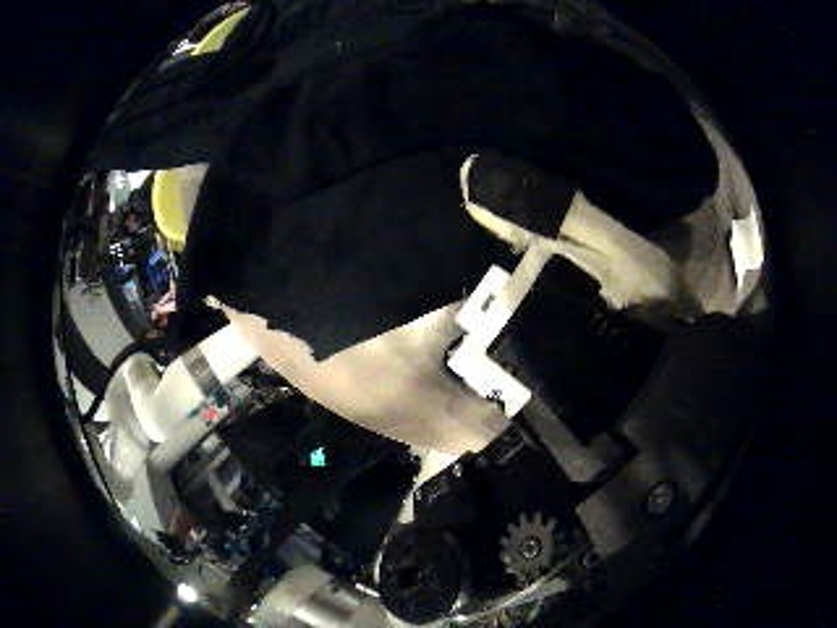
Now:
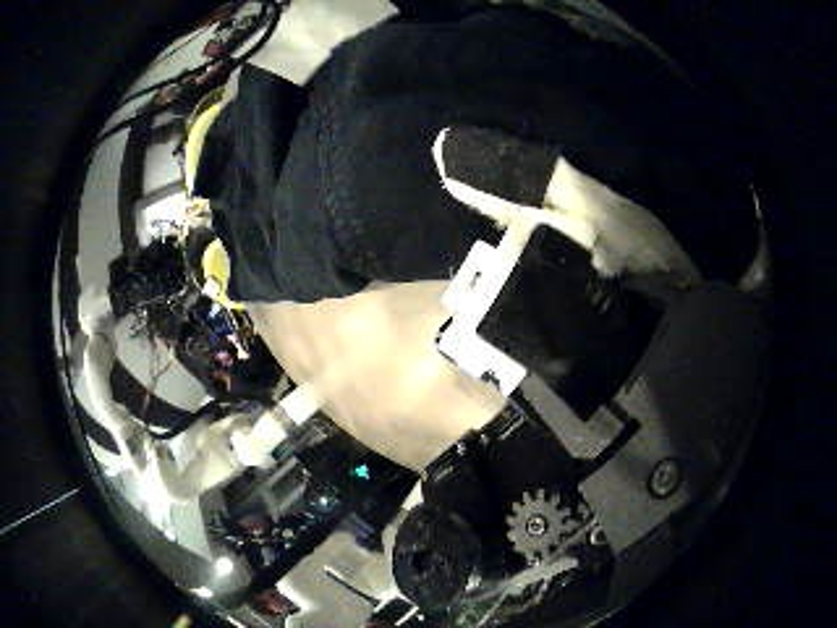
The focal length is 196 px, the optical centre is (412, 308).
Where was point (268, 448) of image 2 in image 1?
[177, 414]
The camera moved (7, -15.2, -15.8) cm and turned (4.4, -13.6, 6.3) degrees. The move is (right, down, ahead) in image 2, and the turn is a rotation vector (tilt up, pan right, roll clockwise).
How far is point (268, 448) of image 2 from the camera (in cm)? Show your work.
In image 1: (177, 414)
Lens distortion: too large to triangulate
Depth ≈ 38.7 cm
